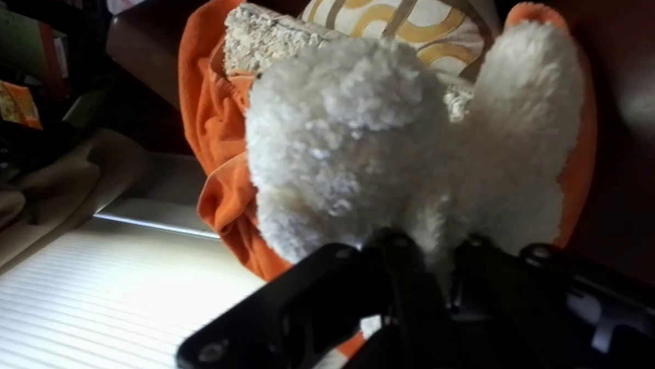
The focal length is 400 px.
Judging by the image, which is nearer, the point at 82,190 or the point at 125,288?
the point at 125,288

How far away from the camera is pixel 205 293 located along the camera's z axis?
3.165 feet

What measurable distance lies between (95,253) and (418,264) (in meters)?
1.219

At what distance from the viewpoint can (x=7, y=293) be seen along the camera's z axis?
101.2 centimetres

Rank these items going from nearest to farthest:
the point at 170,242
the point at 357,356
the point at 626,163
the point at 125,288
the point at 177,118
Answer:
the point at 357,356
the point at 626,163
the point at 125,288
the point at 170,242
the point at 177,118

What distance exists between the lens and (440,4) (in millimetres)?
506

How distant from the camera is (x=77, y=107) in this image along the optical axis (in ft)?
4.542

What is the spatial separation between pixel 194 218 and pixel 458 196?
1.227m

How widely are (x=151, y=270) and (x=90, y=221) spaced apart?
1.197ft

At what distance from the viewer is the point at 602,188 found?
0.443 meters

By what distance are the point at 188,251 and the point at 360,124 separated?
1072 mm

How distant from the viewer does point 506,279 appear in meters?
0.100

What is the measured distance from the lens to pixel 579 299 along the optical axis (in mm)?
106

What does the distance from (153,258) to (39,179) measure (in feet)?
1.433

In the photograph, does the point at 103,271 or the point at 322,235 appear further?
the point at 103,271

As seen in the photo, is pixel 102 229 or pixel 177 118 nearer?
pixel 102 229

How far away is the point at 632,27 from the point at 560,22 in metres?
0.070

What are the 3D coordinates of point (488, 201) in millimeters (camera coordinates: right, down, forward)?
(54, 6, 134)

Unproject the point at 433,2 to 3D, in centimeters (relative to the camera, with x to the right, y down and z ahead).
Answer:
(13.4, -23.1, 50.9)

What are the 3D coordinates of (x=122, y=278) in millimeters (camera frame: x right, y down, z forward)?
(-514, 236, 1030)

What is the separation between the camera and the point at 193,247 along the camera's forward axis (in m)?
1.115

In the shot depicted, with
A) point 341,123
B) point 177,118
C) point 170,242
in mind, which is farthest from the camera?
point 177,118

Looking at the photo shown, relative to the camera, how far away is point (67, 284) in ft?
3.358
